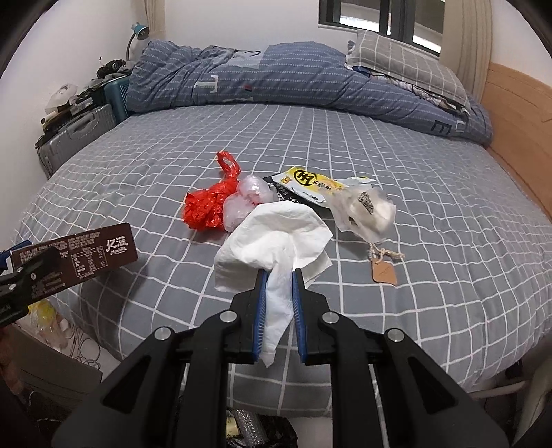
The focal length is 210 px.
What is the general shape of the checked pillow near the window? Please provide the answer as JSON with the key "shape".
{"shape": "rectangular"}
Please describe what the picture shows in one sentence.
The picture shows a bedroom in which several crumpled wrappers and a white tissue are gathered at the middle of a bed with a checked sheet, with dark robotic gripper parts in the foreground.
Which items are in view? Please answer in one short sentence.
A bed with a checked sheet, a rolled blue-grey quilt, a pillow, red and pink plastic bundles, a yellow and black wrapper, and a white tissue are in view.
Quick one: depth of the blue striped quilt at (276, 79)? [cm] Number only.
72.7
Could you estimate how much farther the yellow snack wrapper at (311, 183) is from the camera than the spot at pixel (317, 387)? [cm] Number only.
20.2
Which is at less depth: the grey checked bedsheet at (431, 241) or the spot at (276, 234)?
spot at (276, 234)
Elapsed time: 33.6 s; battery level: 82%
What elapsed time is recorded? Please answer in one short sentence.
The recorded elapsed time is 33.6 s.
Where along the depth axis is the pillow at (407, 65), counting from the camera? [cm] Number only.
64.1
